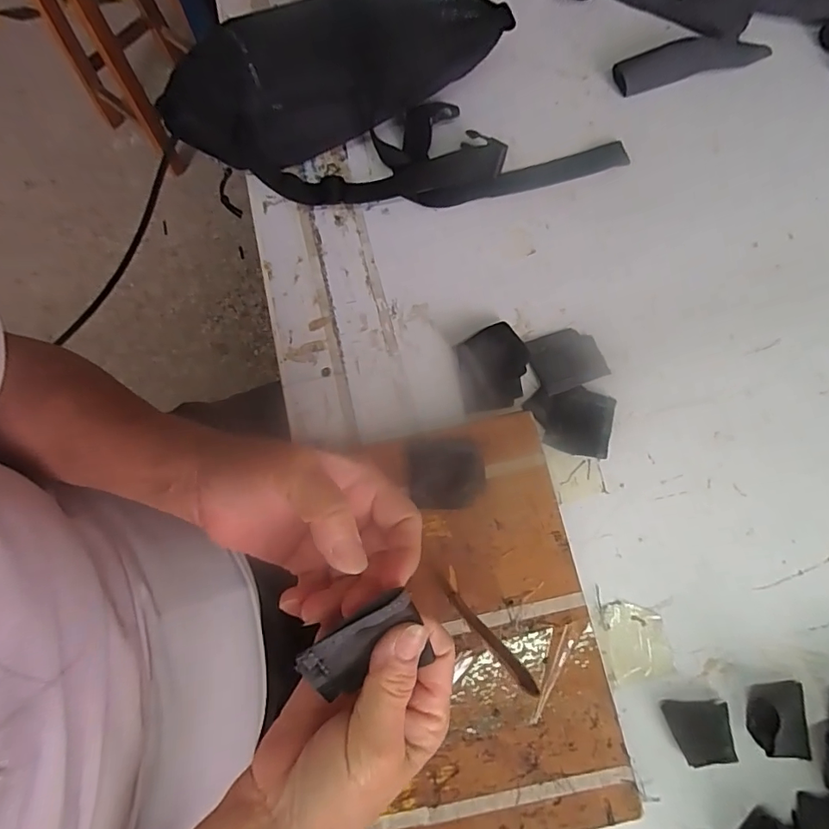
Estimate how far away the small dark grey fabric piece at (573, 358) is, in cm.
39.3
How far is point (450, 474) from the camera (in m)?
0.368
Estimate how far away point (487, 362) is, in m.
0.391
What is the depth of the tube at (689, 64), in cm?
45.1
